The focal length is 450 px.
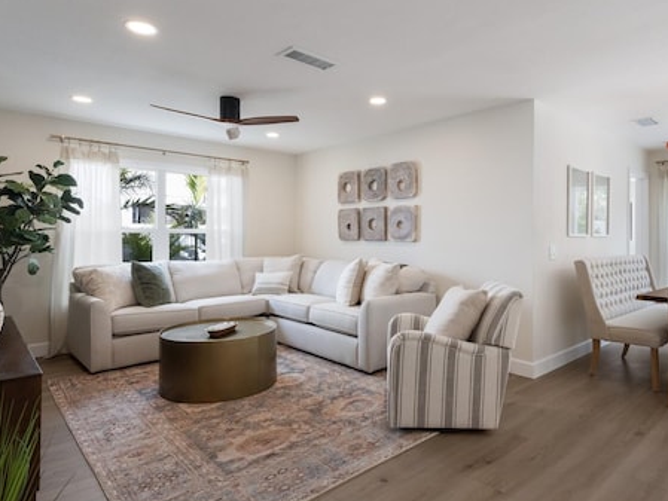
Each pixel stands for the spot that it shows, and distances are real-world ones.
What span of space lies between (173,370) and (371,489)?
1829mm

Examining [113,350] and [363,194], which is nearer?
[113,350]

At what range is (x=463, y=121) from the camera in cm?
430

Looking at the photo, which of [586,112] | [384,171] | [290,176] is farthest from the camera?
[290,176]

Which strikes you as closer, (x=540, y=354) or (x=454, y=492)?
(x=454, y=492)

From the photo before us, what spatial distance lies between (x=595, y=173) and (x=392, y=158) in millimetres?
2224

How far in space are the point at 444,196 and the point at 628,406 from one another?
2.42m

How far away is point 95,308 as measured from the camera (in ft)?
13.6

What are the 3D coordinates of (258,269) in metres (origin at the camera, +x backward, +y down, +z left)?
(-5.85, 0.24, 0.94)

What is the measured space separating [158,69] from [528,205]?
10.3 feet

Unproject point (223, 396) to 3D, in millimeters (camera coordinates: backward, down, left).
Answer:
(-3374, 1051, 781)

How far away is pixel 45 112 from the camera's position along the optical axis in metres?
4.66

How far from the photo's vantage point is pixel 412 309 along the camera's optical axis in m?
4.33

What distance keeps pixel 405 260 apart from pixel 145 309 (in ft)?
8.81

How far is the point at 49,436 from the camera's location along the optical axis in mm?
2918

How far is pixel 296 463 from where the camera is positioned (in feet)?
8.09

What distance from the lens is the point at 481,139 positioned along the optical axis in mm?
4149

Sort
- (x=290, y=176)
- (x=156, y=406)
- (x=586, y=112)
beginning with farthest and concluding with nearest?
(x=290, y=176), (x=586, y=112), (x=156, y=406)

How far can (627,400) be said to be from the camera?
3176mm

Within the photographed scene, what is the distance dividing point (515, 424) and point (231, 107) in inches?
131

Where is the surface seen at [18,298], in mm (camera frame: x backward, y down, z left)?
(-4708, 454, 3046)

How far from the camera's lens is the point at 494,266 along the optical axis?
4052 mm
